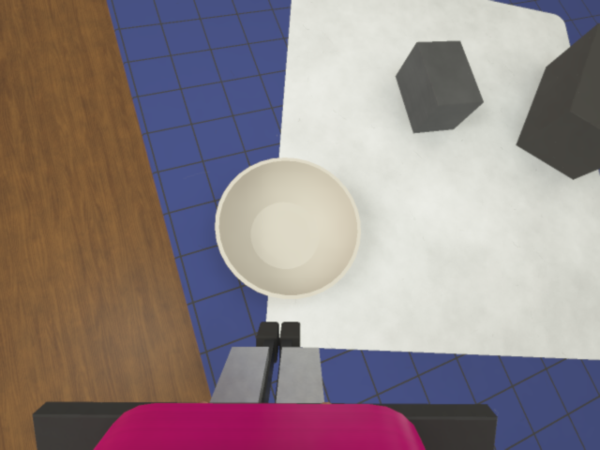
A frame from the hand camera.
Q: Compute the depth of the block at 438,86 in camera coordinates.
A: About 314 mm.
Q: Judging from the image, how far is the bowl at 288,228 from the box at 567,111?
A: About 297 mm.
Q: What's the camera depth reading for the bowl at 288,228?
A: About 299 mm.
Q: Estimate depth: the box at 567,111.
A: About 315 mm.
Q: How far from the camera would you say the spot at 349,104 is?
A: About 353 mm.
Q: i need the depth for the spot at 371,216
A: About 321 mm.
